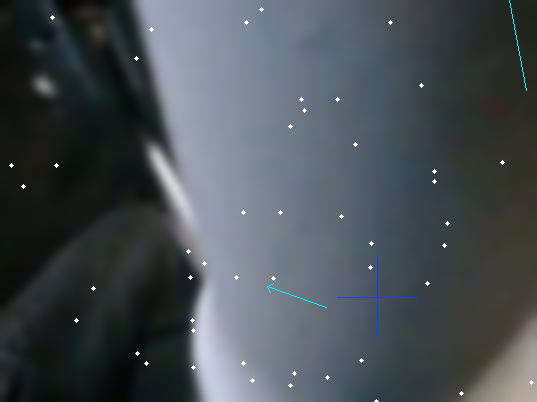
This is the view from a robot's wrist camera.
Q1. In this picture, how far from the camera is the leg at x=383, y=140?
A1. It's about 0.042 m away.

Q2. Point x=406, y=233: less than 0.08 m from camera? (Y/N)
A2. Y

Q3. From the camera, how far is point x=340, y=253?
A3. About 0.050 m.

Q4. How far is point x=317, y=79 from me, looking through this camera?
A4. Its depth is about 0.040 m.

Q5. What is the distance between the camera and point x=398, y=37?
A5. It's about 0.037 m away.

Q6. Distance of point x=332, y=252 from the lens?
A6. Roughly 0.051 m from the viewpoint.

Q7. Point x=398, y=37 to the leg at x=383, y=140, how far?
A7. The distance is about 0.008 m.

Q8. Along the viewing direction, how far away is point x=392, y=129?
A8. Somewhere near 0.041 m.

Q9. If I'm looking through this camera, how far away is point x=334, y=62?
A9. It's roughly 0.039 m from the lens.

